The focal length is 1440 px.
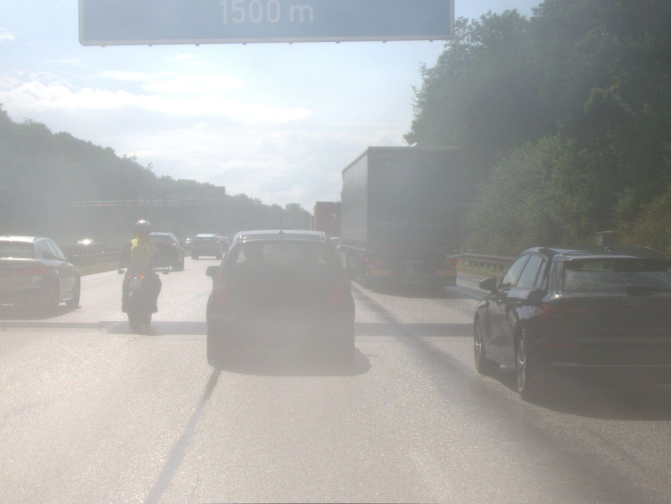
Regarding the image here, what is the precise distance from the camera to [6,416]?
39.6 feet

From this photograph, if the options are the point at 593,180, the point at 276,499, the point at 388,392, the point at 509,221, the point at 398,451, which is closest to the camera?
the point at 276,499

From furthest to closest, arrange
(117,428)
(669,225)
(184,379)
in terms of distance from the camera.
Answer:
(669,225)
(184,379)
(117,428)

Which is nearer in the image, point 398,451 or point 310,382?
point 398,451

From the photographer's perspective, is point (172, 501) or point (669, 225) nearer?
point (172, 501)

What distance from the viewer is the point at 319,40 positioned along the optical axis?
100ft

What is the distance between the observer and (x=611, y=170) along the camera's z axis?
63635 millimetres

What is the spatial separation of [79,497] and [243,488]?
1.05 meters

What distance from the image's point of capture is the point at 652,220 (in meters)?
54.1

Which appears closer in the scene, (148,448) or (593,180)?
(148,448)

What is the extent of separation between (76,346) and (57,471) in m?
9.77

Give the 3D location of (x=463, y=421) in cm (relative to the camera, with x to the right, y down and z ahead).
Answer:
(106, 140, 1193)

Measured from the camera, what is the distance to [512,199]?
76.9m

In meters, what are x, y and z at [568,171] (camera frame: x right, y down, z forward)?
(10.67, -3.67, 66.20)

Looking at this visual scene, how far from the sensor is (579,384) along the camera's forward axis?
12603 mm

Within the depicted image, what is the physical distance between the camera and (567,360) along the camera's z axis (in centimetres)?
1257

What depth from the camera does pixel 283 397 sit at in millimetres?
13642

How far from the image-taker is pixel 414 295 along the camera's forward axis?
39411mm

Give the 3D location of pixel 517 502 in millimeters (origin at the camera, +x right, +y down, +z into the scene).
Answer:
(1047, 1425, 8276)

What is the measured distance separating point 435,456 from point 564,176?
197ft

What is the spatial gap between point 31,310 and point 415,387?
41.1ft

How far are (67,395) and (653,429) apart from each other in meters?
5.41

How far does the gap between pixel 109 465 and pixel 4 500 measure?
133 cm
